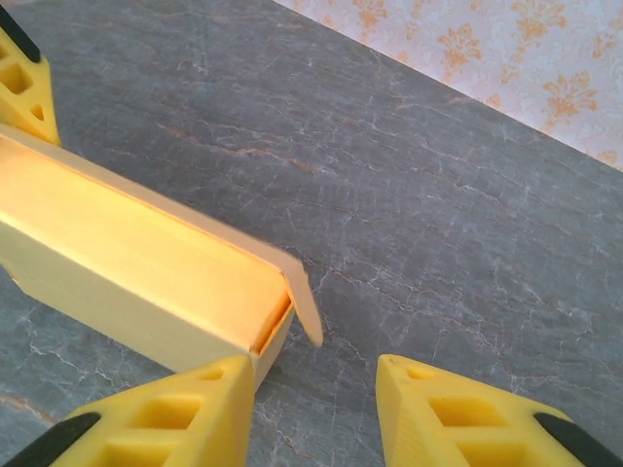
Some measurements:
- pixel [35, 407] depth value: 21.9 centimeters
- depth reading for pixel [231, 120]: 40.5 centimeters
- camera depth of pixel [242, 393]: 8.4 centimeters
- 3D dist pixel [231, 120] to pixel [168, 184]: 10.9 centimeters
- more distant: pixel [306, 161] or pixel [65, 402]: Pixel [306, 161]
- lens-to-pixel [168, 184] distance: 33.9 centimeters
